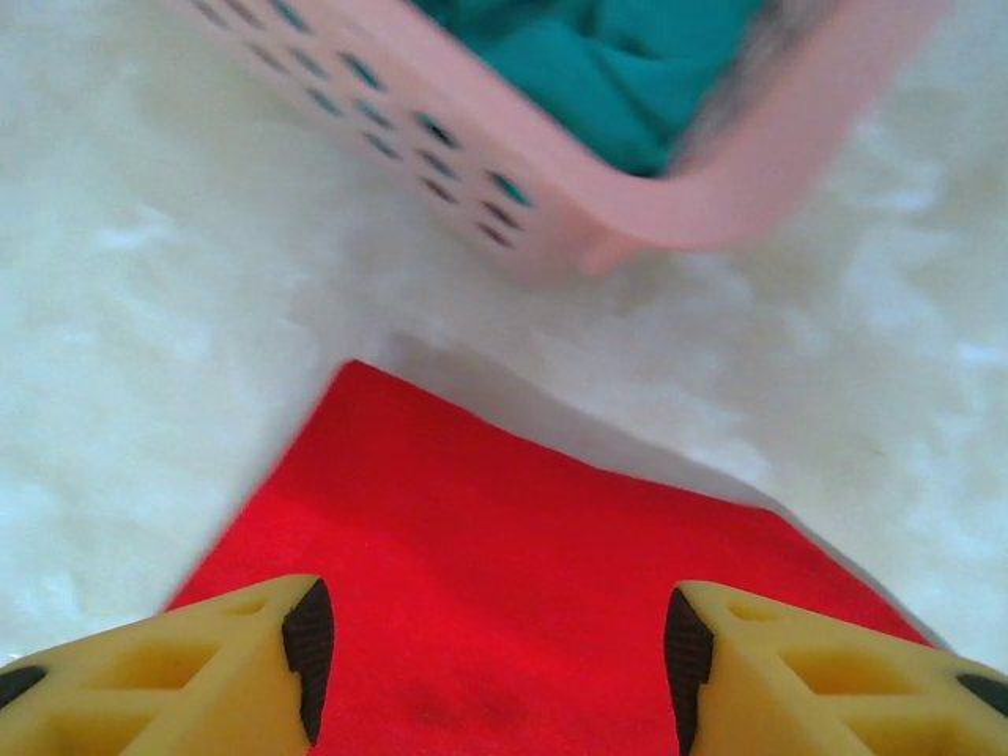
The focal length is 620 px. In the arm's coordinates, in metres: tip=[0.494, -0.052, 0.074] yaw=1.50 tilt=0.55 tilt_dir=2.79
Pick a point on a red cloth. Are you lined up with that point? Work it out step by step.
Red cloth: at (501, 574)
Going straight down, the gripper lands at: (459, 544)
Offset right in the image ~ 0.009 m
Offset up in the image ~ -0.006 m
Image right, in the arm's axes = (cos(yaw), sin(yaw)) = (cos(1.50), sin(1.50)) = (0.071, 0.997)
Image up, in the arm's axes = (-sin(yaw), cos(yaw)) = (-0.997, 0.071)
Move = offset right * image right + offset up * image up = 0.009 * (0.071, 0.997) + (-0.006) * (-0.997, 0.071) = (0.007, 0.009) m
Goal = tip + move = (0.494, -0.052) + (0.007, 0.009) = (0.501, -0.043) m
Distance to move = sqrt(0.007**2 + 0.009**2) = 0.011 m
Lined up (within 0.02 m)? 0.011 < 0.02, so yes
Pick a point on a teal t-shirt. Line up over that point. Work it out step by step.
Teal t-shirt: at (624, 71)
Going straight down, the gripper lands at: (459, 544)
Offset right in the image ~ 0.019 m
Offset up in the image ~ 0.085 m
Image right, in the arm's axes = (cos(yaw), sin(yaw)) = (cos(1.50), sin(1.50)) = (0.071, 0.997)
Image up, in the arm's axes = (-sin(yaw), cos(yaw)) = (-0.997, 0.071)
Move = offset right * image right + offset up * image up = 0.019 * (0.071, 0.997) + 0.085 * (-0.997, 0.071) = (-0.083, 0.025) m
Goal = tip + move = (0.494, -0.052) + (-0.083, 0.025) = (0.411, -0.027) m
Distance to move = sqrt((-0.083)**2 + 0.025**2) = 0.087 m
Lined up before the move (within 0.02 m)? 0.087 >= 0.02, so no
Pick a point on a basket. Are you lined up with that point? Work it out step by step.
Basket: at (366, 66)
Going straight down, the gripper lands at: (459, 544)
Offset right in the image ~ -0.022 m
Offset up in the image ~ 0.082 m
Image right, in the arm's axes = (cos(yaw), sin(yaw)) = (cos(1.50), sin(1.50)) = (0.071, 0.997)
Image up, in the arm's axes = (-sin(yaw), cos(yaw)) = (-0.997, 0.071)
Move = offset right * image right + offset up * image up = -0.022 * (0.071, 0.997) + 0.082 * (-0.997, 0.071) = (-0.083, -0.016) m
Goal = tip + move = (0.494, -0.052) + (-0.083, -0.016) = (0.411, -0.068) m
Distance to move = sqrt((-0.083)**2 + (-0.016)**2) = 0.085 m
Lined up (within 0.02 m)? 0.085 >= 0.02, so no
